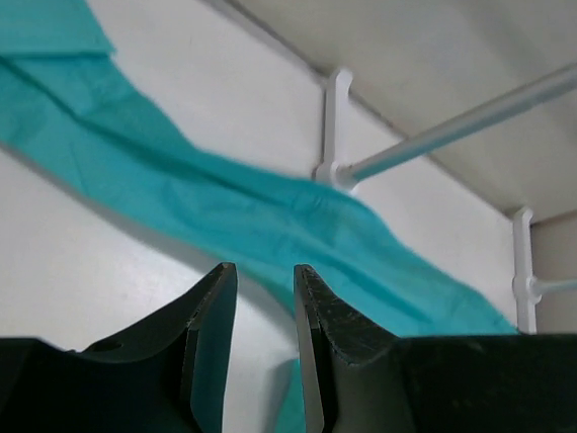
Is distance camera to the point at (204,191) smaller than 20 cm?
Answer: No.
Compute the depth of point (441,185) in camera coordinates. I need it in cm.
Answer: The distance from the camera to point (441,185) is 73.0 cm.
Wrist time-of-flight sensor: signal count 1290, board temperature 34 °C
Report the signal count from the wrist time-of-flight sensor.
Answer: 1290
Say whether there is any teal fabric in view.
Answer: Yes, there is.
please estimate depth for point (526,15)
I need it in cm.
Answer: The camera depth at point (526,15) is 50.9 cm.
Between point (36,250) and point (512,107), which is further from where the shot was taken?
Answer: Given point (512,107) and point (36,250), the farther one from the lens is point (512,107).
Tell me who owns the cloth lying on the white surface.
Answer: Can't tell from the photo.
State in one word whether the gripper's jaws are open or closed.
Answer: Open
